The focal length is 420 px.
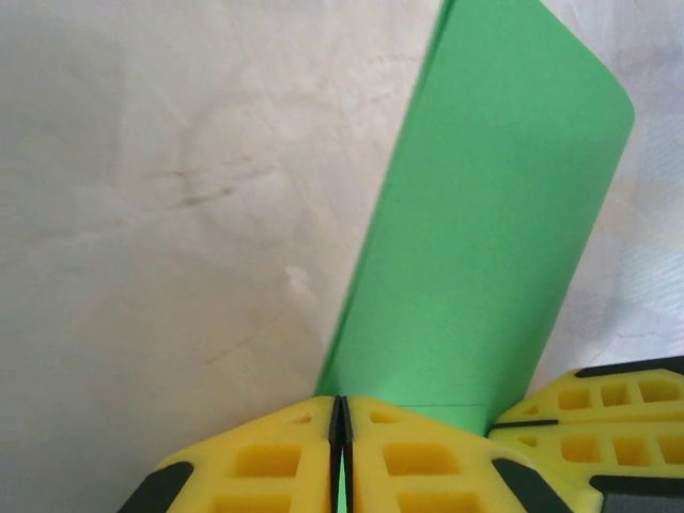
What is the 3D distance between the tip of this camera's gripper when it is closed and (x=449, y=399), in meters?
0.044

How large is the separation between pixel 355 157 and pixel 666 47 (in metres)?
0.144

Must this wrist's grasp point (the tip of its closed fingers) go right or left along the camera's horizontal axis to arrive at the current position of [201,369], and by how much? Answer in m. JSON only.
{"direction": "left", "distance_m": 0.024}

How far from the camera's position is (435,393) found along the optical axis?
117 mm

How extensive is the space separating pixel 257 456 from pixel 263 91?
0.197ft

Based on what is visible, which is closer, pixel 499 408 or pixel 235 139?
pixel 235 139

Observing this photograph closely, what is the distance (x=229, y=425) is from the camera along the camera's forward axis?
0.078 metres

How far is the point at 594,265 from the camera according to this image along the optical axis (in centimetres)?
16.1

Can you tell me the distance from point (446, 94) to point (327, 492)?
78 mm

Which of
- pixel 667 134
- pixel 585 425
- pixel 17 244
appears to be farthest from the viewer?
pixel 667 134

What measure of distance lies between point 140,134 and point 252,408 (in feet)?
0.173

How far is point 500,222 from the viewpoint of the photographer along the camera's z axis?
11.4cm

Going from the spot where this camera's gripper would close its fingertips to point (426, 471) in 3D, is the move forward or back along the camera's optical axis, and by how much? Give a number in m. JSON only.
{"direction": "back", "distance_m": 0.021}

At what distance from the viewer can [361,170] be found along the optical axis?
8.1cm

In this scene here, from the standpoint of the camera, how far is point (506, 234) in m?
0.117

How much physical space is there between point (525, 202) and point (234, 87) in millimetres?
89

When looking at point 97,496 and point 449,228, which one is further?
point 449,228

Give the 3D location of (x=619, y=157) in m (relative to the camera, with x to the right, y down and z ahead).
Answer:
(0.101, -0.036, 0.149)

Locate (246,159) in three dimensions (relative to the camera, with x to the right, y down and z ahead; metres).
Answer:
(-0.014, -0.016, 0.066)

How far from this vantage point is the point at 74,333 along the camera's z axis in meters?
0.058

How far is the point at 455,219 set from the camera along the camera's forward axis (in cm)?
10.2

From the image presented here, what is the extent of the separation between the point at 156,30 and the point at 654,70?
16.9 cm

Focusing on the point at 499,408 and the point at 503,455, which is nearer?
the point at 503,455

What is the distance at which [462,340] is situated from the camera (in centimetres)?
11.8

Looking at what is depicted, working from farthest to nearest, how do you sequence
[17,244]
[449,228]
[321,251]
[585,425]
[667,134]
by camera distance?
[667,134] → [585,425] → [449,228] → [321,251] → [17,244]

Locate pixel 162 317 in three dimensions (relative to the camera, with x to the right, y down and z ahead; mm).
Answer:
(-27, 9, 65)

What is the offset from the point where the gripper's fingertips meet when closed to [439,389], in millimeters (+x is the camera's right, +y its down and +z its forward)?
(28, 2, 25)
